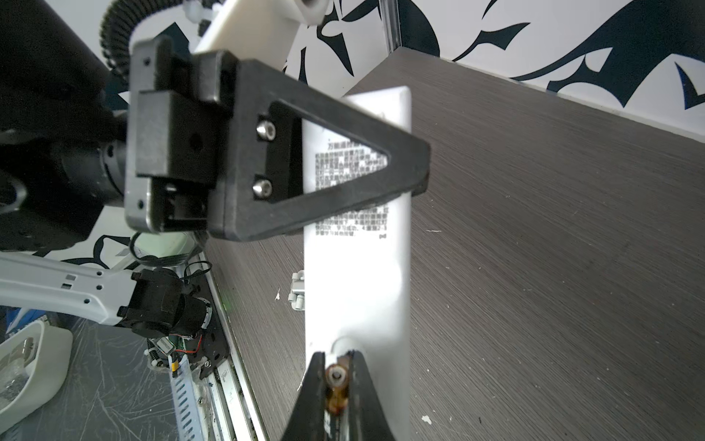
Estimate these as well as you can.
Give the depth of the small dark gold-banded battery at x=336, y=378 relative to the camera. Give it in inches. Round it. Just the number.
3
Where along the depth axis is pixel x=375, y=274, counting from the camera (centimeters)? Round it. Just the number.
10
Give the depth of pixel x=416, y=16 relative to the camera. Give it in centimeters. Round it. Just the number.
63
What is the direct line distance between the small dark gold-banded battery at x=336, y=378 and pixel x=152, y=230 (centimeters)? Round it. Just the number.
8
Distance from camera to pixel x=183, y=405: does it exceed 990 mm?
no
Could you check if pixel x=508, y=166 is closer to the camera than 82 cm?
yes
